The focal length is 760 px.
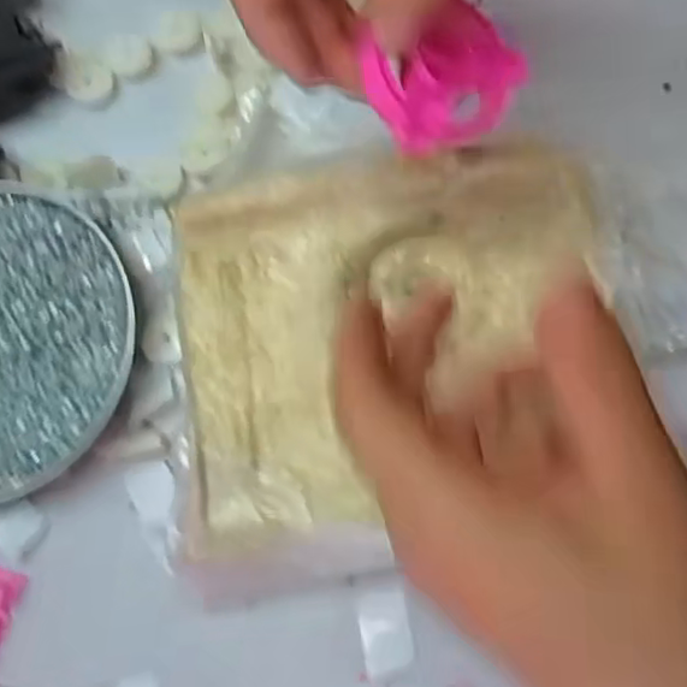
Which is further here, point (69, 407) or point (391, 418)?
point (69, 407)

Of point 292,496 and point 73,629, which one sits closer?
point 292,496

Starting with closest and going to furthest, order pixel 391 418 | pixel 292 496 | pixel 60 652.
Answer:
1. pixel 391 418
2. pixel 292 496
3. pixel 60 652

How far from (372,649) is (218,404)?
11.9 centimetres

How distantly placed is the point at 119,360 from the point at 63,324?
3.1cm

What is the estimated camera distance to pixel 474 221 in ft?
1.046

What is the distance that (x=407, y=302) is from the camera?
0.332m

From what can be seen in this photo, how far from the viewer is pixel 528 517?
18.6 centimetres

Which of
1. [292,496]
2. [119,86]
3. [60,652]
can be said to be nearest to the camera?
[292,496]

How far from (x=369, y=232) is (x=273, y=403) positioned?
0.082m

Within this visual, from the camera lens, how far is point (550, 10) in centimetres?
35.3

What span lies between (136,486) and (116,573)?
39 millimetres

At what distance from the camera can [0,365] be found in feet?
1.150

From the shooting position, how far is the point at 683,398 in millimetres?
320

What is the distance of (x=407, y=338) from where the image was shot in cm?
24.5

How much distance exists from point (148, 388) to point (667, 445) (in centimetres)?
23.0

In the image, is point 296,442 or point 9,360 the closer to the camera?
point 296,442

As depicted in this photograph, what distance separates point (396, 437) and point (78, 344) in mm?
197

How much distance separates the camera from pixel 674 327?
0.984 ft

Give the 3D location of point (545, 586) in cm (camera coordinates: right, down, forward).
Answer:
(4.8, 5.7, 18.4)

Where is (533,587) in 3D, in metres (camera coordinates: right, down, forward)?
(0.045, 0.058, 0.185)

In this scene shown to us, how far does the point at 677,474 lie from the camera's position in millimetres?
180

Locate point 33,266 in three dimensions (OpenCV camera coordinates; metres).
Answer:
(-0.141, -0.036, 0.347)
